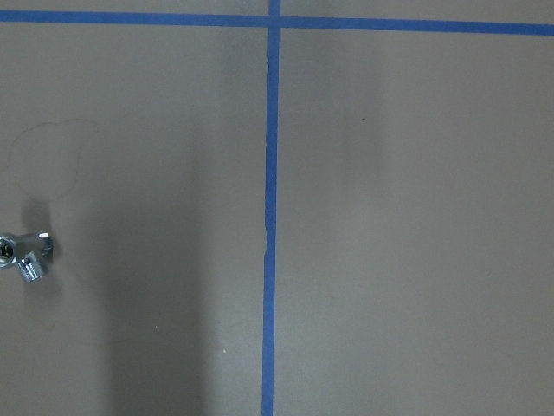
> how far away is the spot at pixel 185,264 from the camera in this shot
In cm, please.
The spot at pixel 185,264 sits about 35.5 cm away.
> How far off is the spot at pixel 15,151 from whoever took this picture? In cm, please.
Maybe 34.9 cm.
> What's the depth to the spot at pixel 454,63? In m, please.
Roughly 0.359 m from the viewpoint.
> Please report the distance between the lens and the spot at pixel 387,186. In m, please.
The spot at pixel 387,186 sits about 0.359 m away.
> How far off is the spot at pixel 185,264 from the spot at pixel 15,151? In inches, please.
approx 7.1 in
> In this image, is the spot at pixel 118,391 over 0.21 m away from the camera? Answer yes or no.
yes
